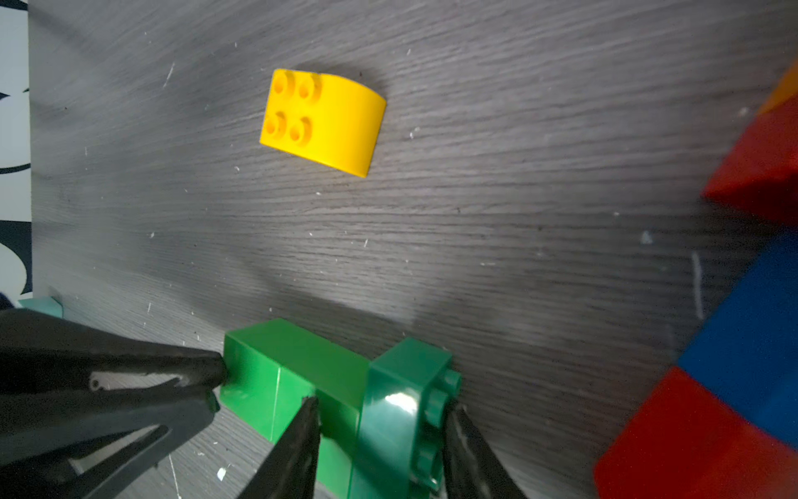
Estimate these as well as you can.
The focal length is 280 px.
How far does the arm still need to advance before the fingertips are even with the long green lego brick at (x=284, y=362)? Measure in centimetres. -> Approximately 1.8 cm
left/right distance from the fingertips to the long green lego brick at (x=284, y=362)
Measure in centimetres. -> 4.1 cm left
